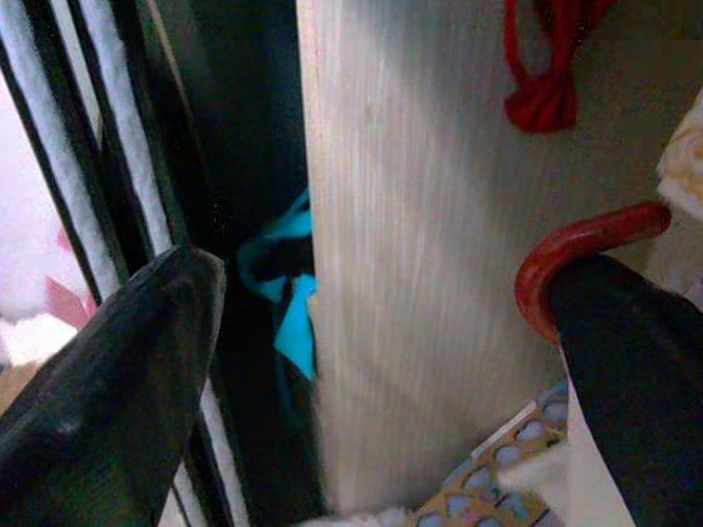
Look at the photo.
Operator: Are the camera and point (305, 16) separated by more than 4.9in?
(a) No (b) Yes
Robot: b
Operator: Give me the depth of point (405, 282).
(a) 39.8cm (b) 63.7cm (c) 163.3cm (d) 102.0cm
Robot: a
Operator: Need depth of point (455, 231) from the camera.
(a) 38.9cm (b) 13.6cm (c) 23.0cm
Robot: a
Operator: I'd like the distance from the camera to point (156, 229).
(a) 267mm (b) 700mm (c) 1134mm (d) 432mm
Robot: a
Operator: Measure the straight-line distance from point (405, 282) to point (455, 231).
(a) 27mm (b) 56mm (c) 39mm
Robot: b
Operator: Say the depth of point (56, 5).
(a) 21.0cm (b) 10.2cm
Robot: a
